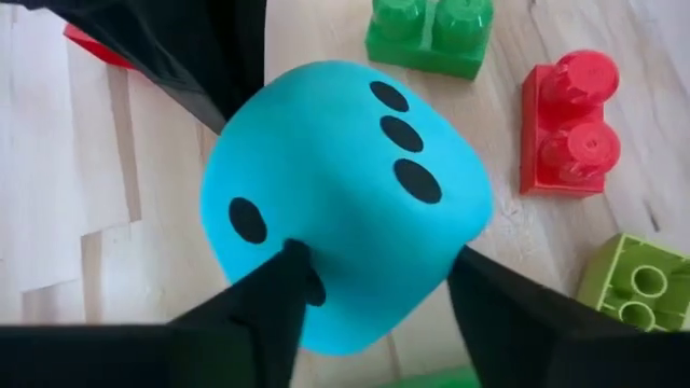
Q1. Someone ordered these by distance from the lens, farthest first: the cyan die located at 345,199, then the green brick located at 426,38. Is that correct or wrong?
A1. wrong

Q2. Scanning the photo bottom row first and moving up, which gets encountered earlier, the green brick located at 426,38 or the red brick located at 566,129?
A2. the red brick

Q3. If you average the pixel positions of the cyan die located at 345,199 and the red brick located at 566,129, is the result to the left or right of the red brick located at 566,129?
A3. left

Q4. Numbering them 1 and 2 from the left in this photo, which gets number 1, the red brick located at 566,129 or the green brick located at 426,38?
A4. the green brick

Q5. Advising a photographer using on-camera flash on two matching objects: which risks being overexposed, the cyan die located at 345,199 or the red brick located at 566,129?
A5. the cyan die

